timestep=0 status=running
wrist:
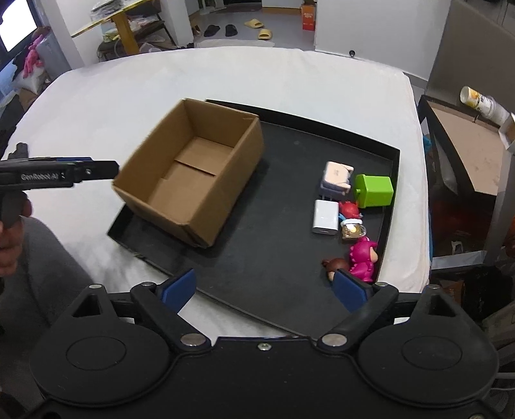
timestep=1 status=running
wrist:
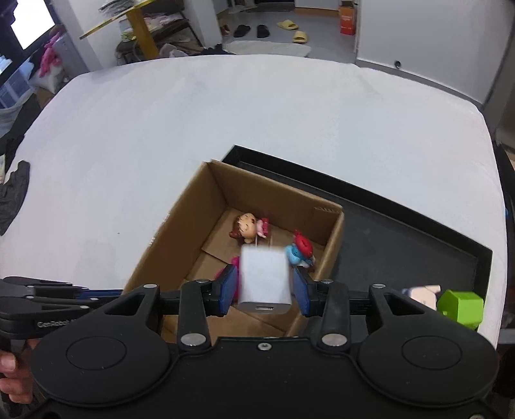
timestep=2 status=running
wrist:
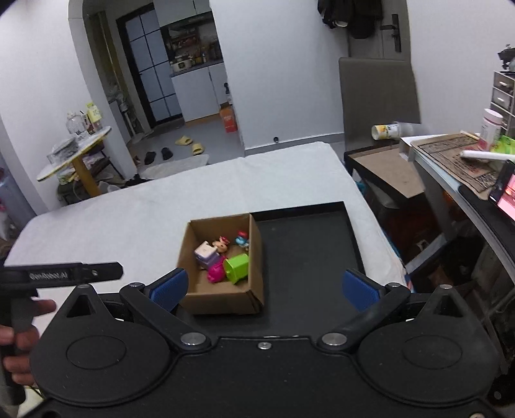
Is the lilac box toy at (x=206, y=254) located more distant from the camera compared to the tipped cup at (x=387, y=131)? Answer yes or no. no
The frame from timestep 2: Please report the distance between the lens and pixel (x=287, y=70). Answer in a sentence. Pixel (x=287, y=70) sits 152.8 centimetres from the camera.
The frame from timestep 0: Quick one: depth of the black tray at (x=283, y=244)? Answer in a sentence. Along the camera's viewing axis, the black tray at (x=283, y=244) is 35.4 centimetres out.
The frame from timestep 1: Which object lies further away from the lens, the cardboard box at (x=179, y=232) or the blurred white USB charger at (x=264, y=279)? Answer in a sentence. Depth comparison of the cardboard box at (x=179, y=232) and the blurred white USB charger at (x=264, y=279): the farther is the cardboard box.
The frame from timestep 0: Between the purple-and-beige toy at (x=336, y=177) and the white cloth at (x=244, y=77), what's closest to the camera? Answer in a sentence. In the comparison between the purple-and-beige toy at (x=336, y=177) and the white cloth at (x=244, y=77), the closer to the camera is the purple-and-beige toy.
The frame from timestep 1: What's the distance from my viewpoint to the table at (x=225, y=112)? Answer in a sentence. Looking through the camera, the table at (x=225, y=112) is about 46.0 centimetres away.
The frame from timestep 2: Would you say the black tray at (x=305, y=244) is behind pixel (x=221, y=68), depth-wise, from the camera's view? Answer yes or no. no
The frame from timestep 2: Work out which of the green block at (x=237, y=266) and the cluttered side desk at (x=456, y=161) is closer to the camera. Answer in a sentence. Between the cluttered side desk at (x=456, y=161) and the green block at (x=237, y=266), the nearer to the camera turns out to be the cluttered side desk.
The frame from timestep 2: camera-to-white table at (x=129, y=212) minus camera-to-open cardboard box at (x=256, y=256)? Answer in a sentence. Depth-wise, the white table at (x=129, y=212) exceeds the open cardboard box at (x=256, y=256) by 34.6 centimetres.
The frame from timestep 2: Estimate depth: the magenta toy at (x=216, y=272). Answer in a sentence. The camera is separated from the magenta toy at (x=216, y=272) by 50.2 centimetres.
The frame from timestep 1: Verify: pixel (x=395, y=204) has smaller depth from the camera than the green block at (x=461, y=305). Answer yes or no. no
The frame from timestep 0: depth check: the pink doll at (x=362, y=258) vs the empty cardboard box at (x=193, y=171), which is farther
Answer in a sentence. Given the pink doll at (x=362, y=258) and the empty cardboard box at (x=193, y=171), the farther one from the lens is the empty cardboard box.
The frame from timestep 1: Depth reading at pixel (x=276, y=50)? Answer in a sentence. The distance between the lens and pixel (x=276, y=50) is 143.7 centimetres.
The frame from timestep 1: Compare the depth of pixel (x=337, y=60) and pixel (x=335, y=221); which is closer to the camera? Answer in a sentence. Pixel (x=337, y=60) and pixel (x=335, y=221) differ in depth, and the closer of them is pixel (x=335, y=221).
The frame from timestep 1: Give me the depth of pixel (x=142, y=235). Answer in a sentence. The camera sees pixel (x=142, y=235) at a depth of 34.1 centimetres.
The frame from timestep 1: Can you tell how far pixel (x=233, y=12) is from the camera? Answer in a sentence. The distance from the camera to pixel (x=233, y=12) comes out to 220.9 centimetres.
